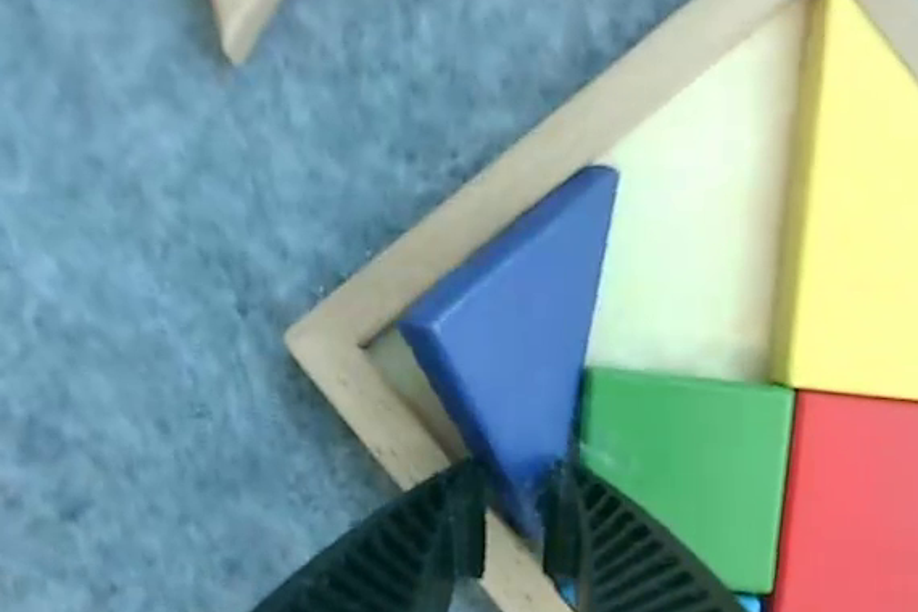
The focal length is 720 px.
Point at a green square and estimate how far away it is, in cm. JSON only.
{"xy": [685, 451], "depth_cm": 12.6}
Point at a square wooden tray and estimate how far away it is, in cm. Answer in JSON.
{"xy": [342, 384], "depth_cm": 12.6}
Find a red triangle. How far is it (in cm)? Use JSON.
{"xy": [902, 540], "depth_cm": 12.8}
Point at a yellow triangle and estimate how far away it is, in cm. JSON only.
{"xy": [902, 250], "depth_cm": 12.7}
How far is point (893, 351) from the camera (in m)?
0.127
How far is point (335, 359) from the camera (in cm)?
12.6
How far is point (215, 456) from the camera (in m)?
0.134
